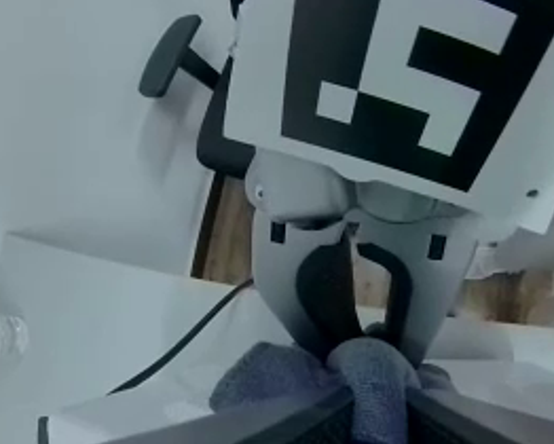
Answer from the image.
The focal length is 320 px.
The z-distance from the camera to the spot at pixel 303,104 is 8.6 centimeters.
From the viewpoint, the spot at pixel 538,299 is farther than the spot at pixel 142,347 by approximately 38.7 centimeters.
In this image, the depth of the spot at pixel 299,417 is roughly 6.2 centimeters.
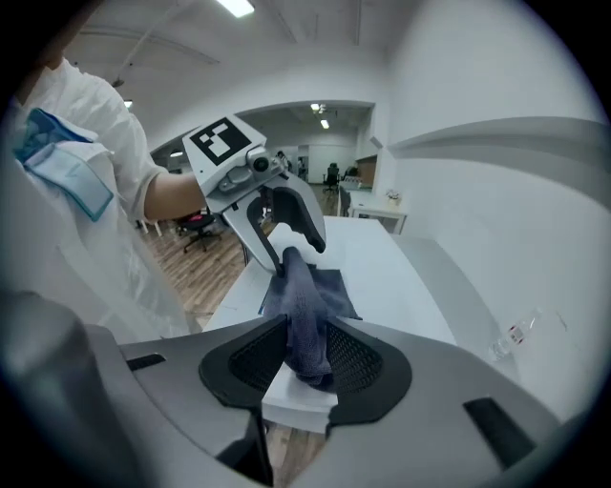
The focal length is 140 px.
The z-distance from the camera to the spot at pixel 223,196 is 14.6 centimeters.
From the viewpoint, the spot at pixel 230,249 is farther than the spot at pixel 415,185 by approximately 84.9 centimeters.
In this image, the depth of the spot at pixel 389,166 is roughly 176.4 centimeters.
